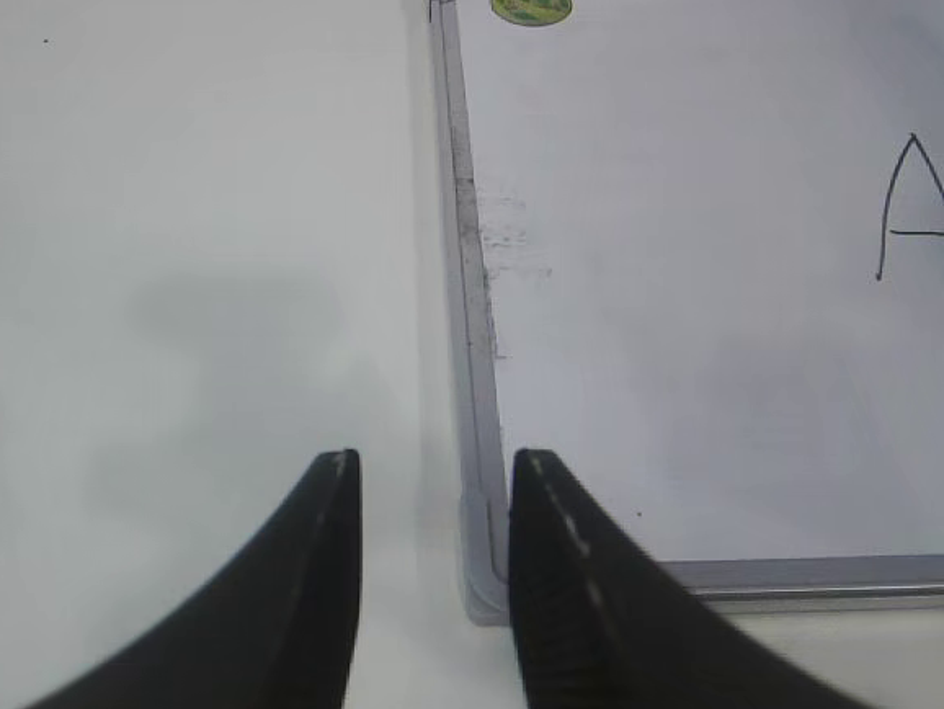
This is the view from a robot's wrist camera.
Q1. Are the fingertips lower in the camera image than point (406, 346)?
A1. yes

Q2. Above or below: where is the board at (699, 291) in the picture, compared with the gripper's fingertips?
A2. above

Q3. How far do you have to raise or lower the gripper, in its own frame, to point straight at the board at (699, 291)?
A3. 64 millimetres down

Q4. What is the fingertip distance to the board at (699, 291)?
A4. 310 millimetres

